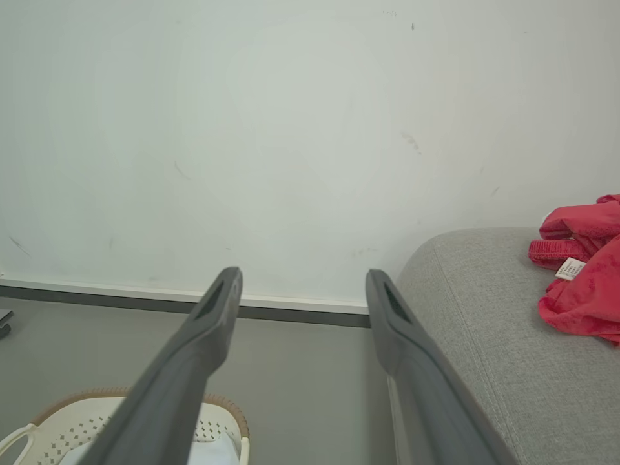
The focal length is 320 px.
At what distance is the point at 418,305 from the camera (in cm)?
39.0

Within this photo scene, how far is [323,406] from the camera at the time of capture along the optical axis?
56.5cm

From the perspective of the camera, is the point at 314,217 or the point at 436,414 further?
the point at 314,217

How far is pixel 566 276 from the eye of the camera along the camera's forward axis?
283 millimetres

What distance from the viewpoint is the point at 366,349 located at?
684mm

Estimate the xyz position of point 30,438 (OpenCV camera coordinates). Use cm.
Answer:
(-36.1, 26.4, 35.9)

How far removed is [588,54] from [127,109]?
748 mm

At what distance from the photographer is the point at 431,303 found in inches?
14.47

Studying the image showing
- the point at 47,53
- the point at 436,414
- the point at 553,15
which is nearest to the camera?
the point at 436,414

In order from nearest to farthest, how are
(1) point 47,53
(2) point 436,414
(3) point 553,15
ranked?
(2) point 436,414 < (3) point 553,15 < (1) point 47,53

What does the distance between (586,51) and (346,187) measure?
0.406 meters

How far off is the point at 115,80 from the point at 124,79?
0.064ft

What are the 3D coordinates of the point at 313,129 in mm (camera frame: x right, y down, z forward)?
(4, -177, 555)

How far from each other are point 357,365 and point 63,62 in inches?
31.36

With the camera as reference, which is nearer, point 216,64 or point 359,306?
point 216,64

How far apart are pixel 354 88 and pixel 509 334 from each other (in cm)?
42.0

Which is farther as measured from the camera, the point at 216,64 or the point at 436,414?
the point at 216,64

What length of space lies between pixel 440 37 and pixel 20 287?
44.05 inches

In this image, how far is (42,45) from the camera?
0.539 metres

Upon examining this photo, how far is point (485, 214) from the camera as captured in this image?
58.7 cm

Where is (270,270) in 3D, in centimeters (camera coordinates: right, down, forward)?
(-9.2, 8.7, 70.2)

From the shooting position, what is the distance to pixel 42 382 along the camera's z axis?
23.79 inches

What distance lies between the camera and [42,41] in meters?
0.535
